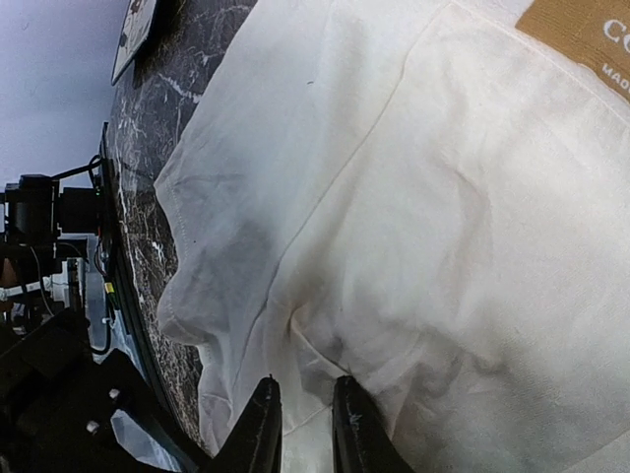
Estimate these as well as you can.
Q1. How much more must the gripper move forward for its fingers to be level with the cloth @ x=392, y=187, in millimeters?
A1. About 19 millimeters

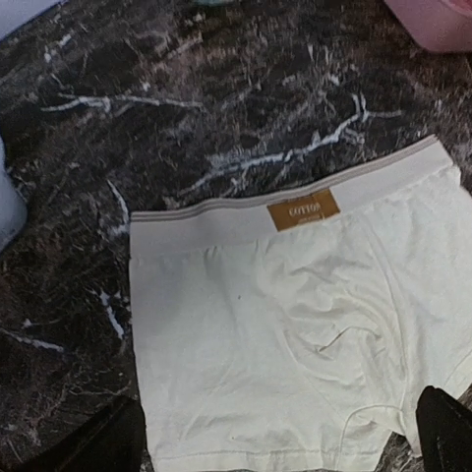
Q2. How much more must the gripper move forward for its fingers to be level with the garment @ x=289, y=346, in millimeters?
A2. About 125 millimeters

